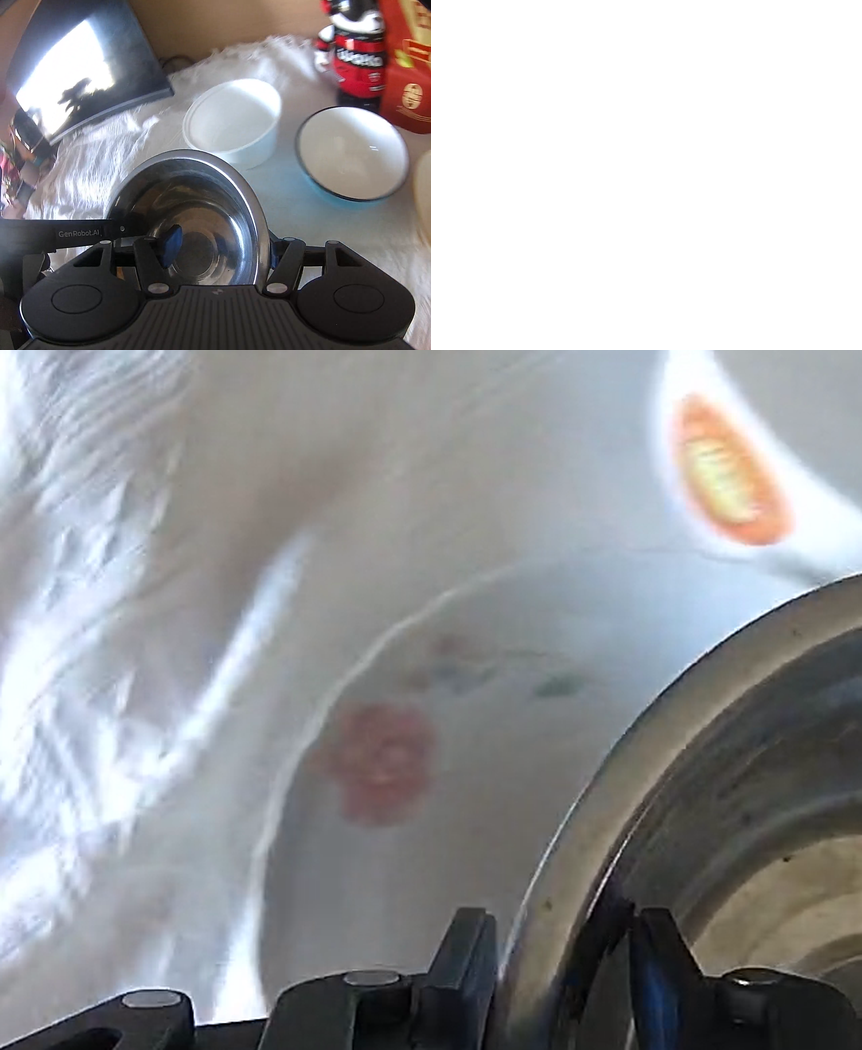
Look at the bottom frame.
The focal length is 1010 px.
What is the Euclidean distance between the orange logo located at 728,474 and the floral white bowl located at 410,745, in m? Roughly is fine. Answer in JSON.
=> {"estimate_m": 0.11}
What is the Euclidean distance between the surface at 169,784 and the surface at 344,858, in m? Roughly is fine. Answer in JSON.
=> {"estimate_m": 0.04}
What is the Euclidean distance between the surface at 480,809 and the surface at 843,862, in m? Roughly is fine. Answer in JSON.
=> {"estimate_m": 0.09}
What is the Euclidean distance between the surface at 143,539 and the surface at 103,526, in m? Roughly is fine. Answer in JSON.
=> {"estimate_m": 0.01}
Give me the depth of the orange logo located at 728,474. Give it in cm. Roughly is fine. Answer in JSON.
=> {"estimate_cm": 25}
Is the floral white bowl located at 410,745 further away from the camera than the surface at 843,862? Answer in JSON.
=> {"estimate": true}
